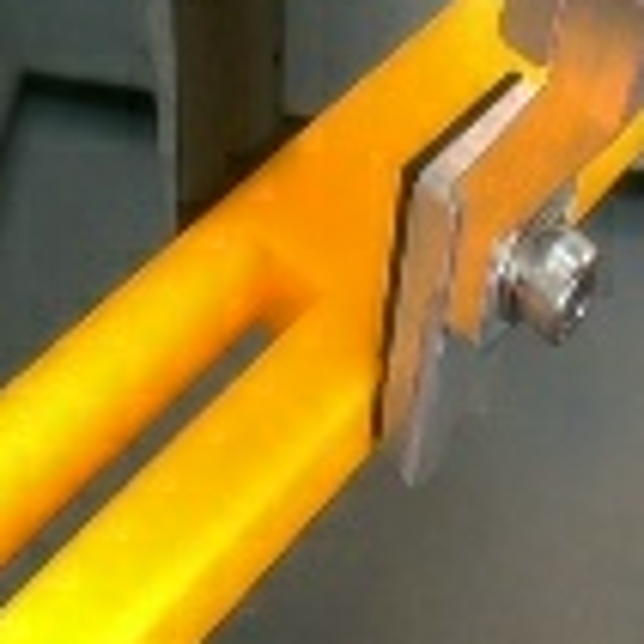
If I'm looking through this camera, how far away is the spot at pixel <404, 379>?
130 millimeters.
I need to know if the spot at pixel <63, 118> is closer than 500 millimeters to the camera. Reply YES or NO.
YES.
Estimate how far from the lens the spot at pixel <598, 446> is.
274 millimeters.
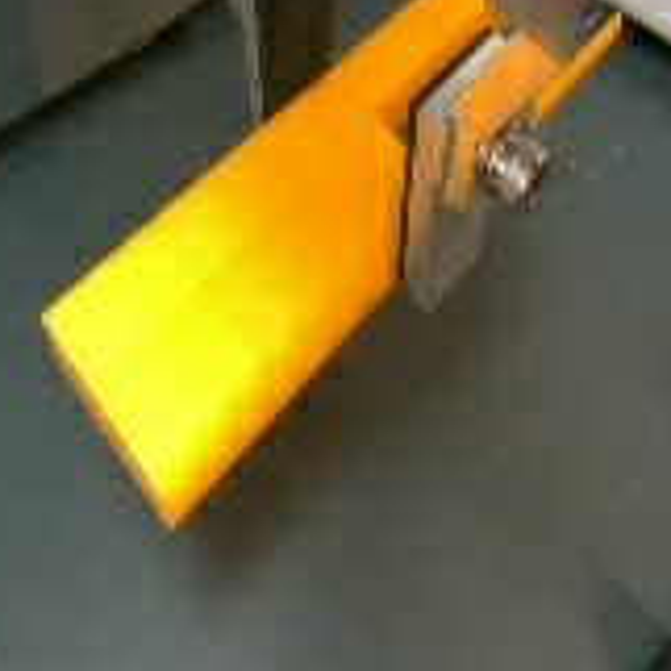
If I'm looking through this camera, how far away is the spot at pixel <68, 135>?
212 millimeters.
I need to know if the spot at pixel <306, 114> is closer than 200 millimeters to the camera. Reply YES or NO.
YES.
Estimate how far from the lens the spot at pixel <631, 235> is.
197 millimeters.
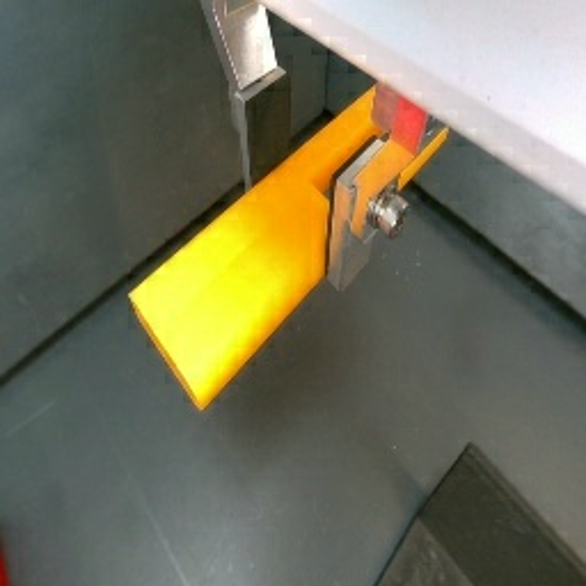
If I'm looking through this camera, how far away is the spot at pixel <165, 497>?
193 millimeters.
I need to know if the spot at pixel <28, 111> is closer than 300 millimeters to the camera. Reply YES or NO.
YES.
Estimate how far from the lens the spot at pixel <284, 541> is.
184 millimeters.
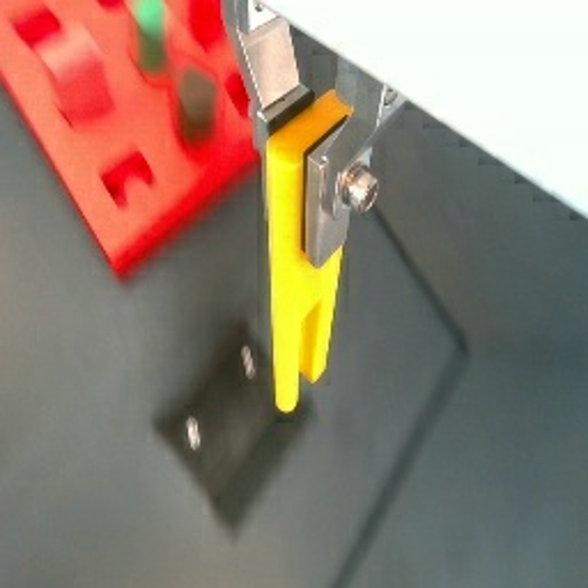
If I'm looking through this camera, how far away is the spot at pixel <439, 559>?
355 millimeters.
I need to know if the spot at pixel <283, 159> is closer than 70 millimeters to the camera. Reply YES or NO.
NO.
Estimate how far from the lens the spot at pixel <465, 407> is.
429 millimeters.
